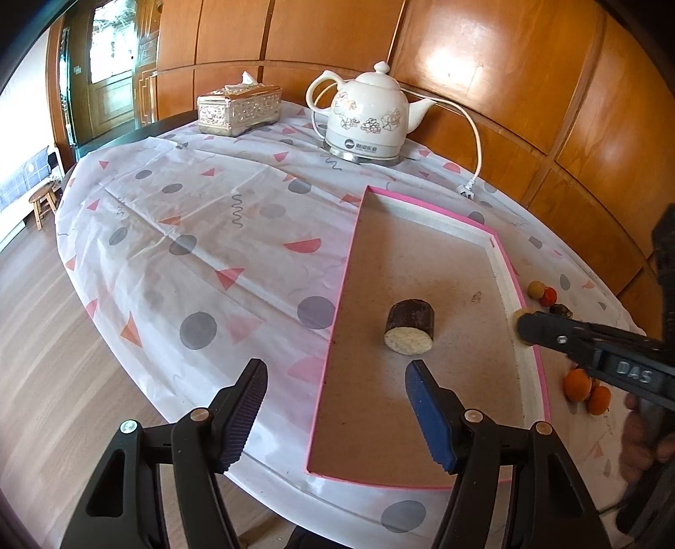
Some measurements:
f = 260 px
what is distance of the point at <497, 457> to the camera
About 5.2 centimetres.
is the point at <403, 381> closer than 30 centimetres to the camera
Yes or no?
Yes.
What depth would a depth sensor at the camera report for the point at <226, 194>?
About 29.2 centimetres.
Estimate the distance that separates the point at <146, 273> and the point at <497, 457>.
About 27.2 centimetres.
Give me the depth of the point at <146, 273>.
About 19.4 centimetres.
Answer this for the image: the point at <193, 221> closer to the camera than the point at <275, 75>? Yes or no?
Yes.
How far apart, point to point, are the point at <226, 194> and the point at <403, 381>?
About 29.1 centimetres.
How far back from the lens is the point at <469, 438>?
About 6.5 centimetres.
